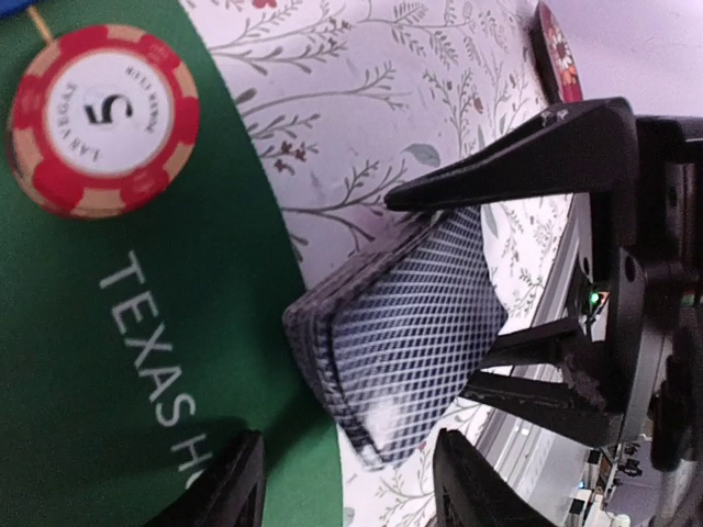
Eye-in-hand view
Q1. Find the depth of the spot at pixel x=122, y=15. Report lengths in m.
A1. about 0.068 m

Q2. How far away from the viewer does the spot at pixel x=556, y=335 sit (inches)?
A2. about 5.7 in

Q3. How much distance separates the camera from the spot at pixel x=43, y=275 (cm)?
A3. about 6.0 cm

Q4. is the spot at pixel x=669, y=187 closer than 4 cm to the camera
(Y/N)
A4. N

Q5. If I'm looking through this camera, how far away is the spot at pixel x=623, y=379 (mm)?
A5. about 97 mm

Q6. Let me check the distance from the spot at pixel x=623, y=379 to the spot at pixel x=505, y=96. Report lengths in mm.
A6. about 204 mm

